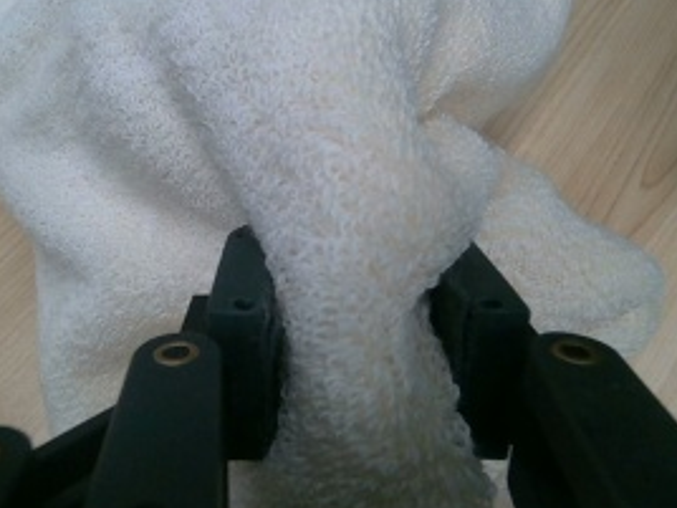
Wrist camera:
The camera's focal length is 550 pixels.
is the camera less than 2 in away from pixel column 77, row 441 no
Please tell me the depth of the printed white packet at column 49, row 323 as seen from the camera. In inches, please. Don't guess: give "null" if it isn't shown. null
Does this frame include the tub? no
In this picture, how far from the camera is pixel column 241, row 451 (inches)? about 3.2 in
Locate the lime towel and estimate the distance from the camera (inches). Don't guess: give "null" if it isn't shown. null
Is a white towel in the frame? yes
